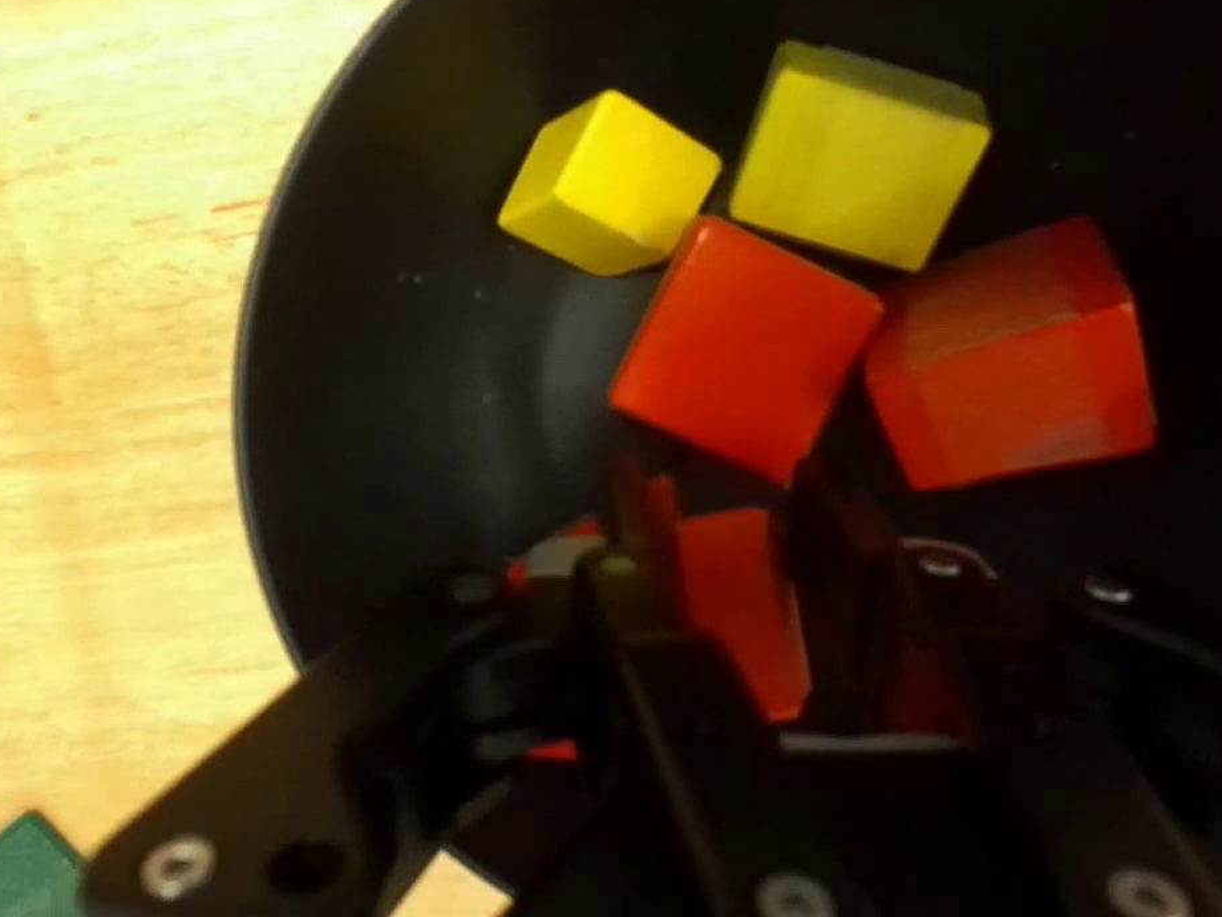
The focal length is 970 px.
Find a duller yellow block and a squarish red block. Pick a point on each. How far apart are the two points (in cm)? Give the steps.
Duller yellow block: at (860, 152), depth ≈ 16.1 cm
Squarish red block: at (748, 346), depth ≈ 16.2 cm
Gap across the image ≈ 3.7 cm
Depth gap = 16.2 - 16.1 = 0.1 cm
Distance = √(gap across the image² + depth gap²) = √(3.7² + 0.1²) = 3.7 cm
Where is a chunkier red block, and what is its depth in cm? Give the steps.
Location: (1012, 359)
Opposite edges: (977, 251), (1032, 471)
Span in the image = √((1032 - 977)² + (471 - 251)²) = 227 px
Physical span ≈ 4.0 cm
Distance from the camera = focal length · physical span / span in the image = 970 · 4.0 / 227 = 17.1 cm
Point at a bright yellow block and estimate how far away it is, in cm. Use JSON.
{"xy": [615, 188], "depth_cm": 16.2}
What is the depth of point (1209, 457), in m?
0.166
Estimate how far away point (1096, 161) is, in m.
0.167
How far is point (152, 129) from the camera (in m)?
0.206
